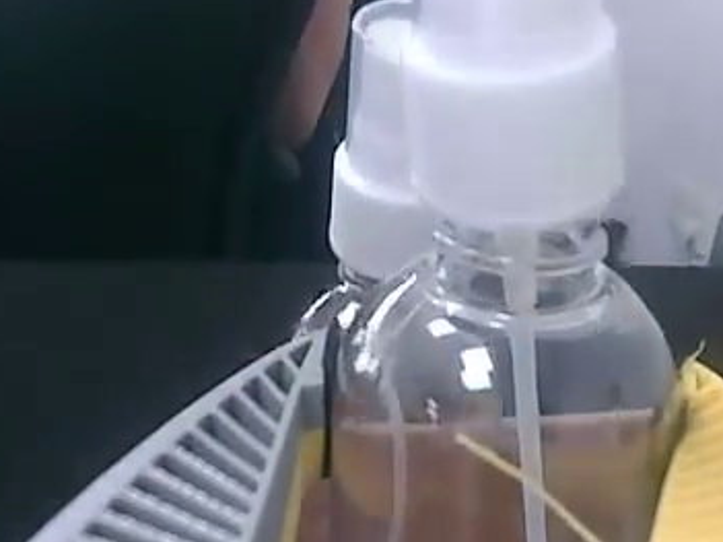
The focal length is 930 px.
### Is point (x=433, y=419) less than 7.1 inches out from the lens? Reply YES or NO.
YES.

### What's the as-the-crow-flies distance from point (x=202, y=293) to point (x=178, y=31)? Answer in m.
0.242

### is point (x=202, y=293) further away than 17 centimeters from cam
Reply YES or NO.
YES.

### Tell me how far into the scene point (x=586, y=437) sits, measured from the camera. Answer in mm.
101

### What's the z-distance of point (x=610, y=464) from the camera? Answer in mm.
103

